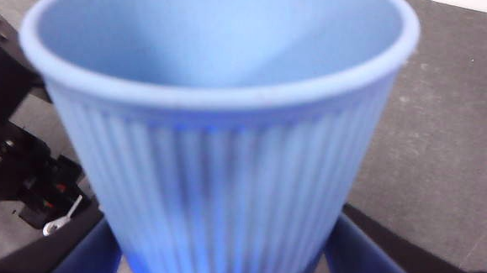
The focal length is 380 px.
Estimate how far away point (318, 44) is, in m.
0.11
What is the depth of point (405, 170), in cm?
43.8
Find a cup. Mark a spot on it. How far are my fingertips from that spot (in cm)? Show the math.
Where the fingertips would meet: pixel (224, 199), depth ≈ 13.4 cm
Cup: pixel (136, 54), depth ≈ 11.2 cm
Ahead = object depth - fingertip depth = 11.2 - 13.4 = -2.2 cm
Right of the fingertips ≈ -2.6 cm
Down from the fingertips ≈ -4.7 cm
Total distance = sqrt(ahead^2 + right^2 + down^2) = sqrt((-2.2)^2 + (-2.6)^2 + (-4.7)^2) = 5.8 cm
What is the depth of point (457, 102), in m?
0.51
